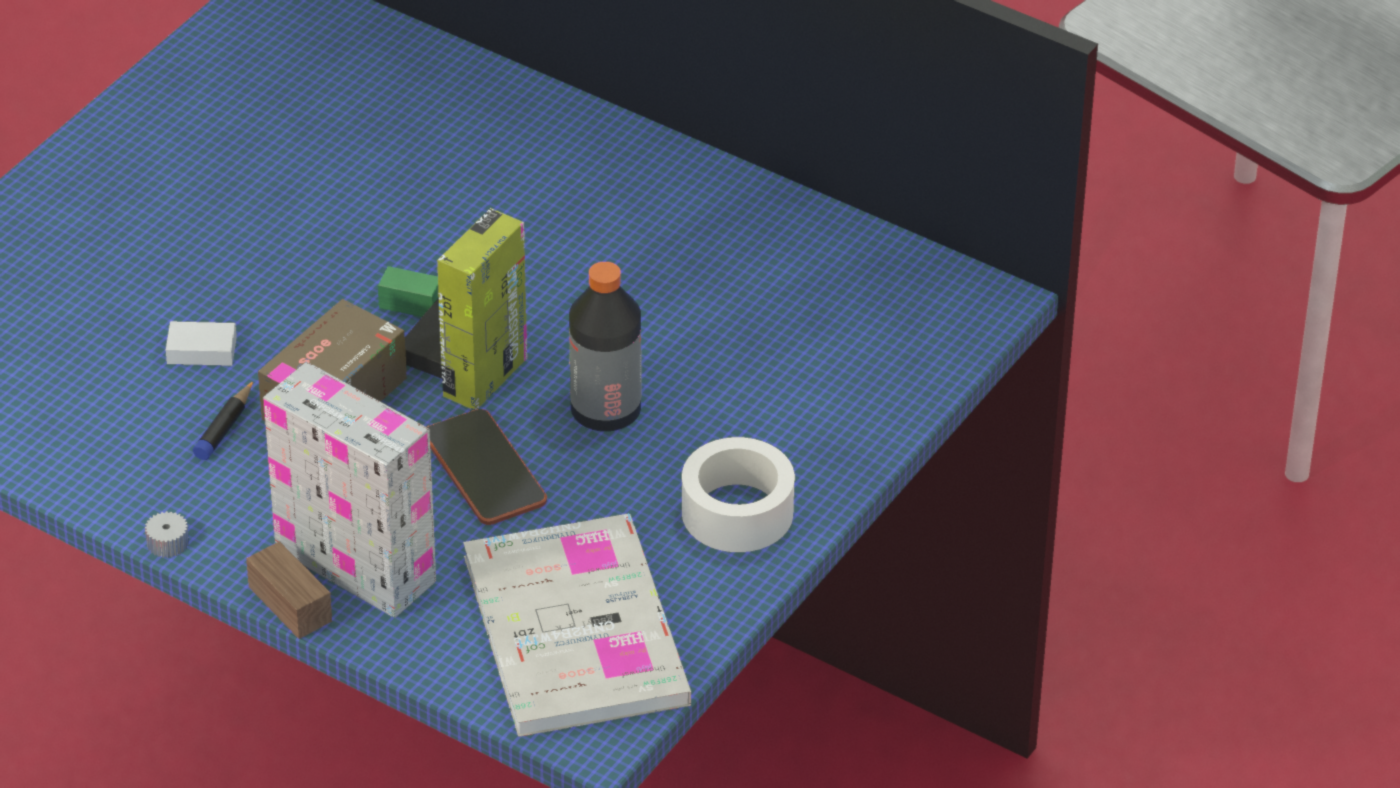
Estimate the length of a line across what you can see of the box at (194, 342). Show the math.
Actual span ≈ 6.7 cm
Edges: (167, 342), (235, 344)
Span in the image = sqrt((235 - 167)^2 + (344 - 342)^2) = 68 px
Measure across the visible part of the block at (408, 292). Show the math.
Actual span ≈ 6.2 cm
Edges: (378, 286), (437, 298)
Span in the image = sqrt((437 - 378)^2 + (298 - 286)^2) = 60 px
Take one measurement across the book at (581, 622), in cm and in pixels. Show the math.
Actual span ≈ 16.5 cm
Edges: (492, 649), (658, 599)
Span in the image = sqrt((658 - 492)^2 + (649 - 599)^2) = 173 px
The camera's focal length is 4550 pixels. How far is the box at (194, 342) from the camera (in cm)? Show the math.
Depth = focal length * actual span / span in the image = 4550 * 6.7 / 68 = 448.3 cm
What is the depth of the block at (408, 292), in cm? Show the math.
Depth = focal length * actual span / span in the image = 4550 * 6.2 / 60 = 470.2 cm
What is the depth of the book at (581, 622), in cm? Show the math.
Depth = focal length * actual span / span in the image = 4550 * 16.5 / 173 = 434.0 cm
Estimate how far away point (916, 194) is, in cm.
459.2
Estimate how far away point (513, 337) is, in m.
4.442
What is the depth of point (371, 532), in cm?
417.1
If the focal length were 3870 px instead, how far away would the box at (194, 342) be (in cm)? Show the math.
Depth = focal length * actual span / span in the image = 3870 * 6.7 / 68 = 381.3 cm
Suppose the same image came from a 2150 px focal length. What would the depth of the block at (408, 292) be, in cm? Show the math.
Depth = focal length * actual span / span in the image = 2150 * 6.2 / 60 = 222.2 cm
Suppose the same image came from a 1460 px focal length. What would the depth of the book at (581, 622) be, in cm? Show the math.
Depth = focal length * actual span / span in the image = 1460 * 16.5 / 173 = 139.2 cm
